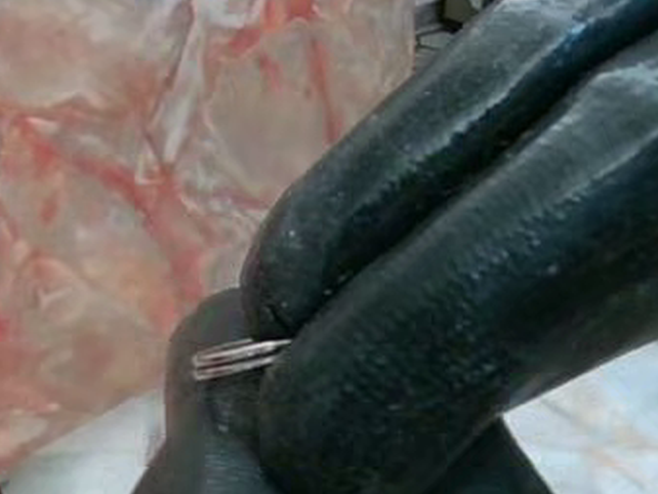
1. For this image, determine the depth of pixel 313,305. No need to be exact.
About 3 in
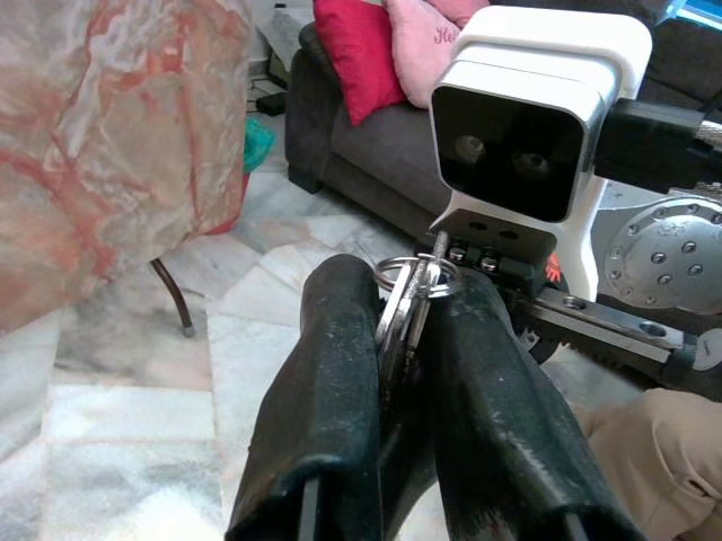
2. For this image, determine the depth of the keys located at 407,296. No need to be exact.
About 3 in
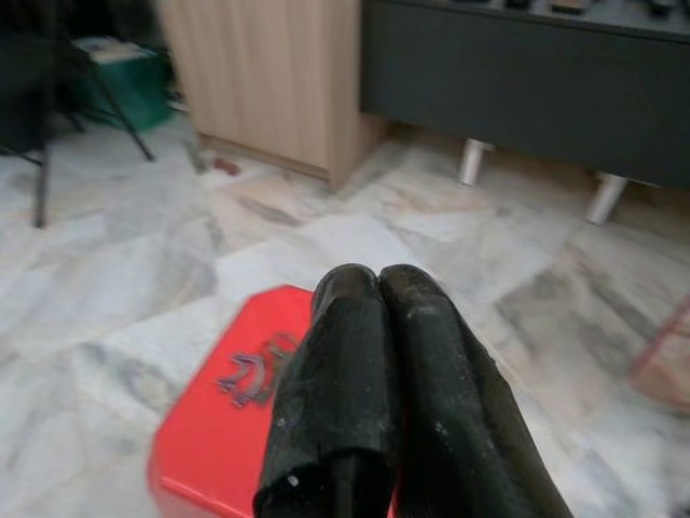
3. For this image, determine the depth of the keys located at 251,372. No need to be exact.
About 18 in
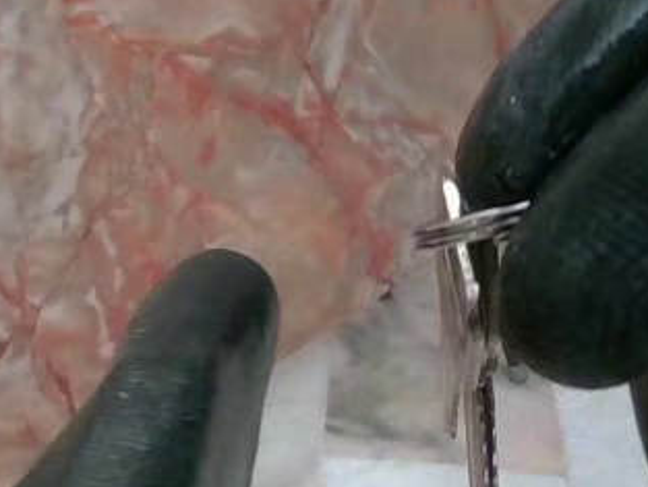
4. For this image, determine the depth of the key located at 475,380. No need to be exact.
About 3 in
